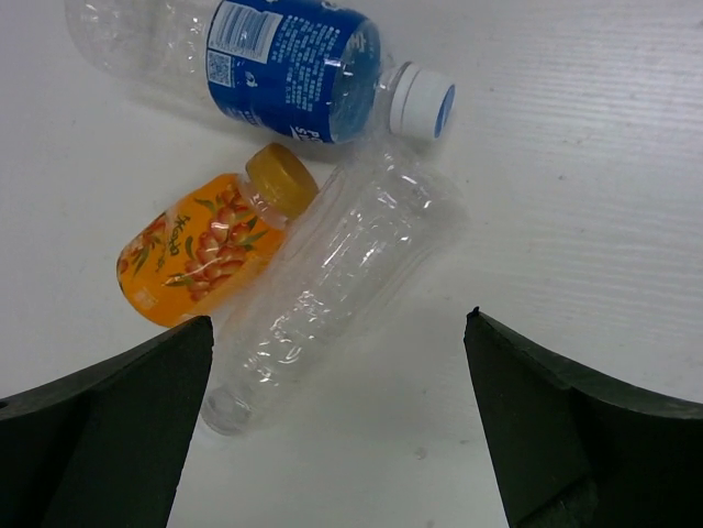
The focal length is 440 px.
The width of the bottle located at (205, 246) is 6 centimeters.
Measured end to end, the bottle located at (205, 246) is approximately 12 centimeters.
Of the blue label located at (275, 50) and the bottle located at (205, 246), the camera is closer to the blue label.
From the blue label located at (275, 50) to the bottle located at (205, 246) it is 10 centimeters.
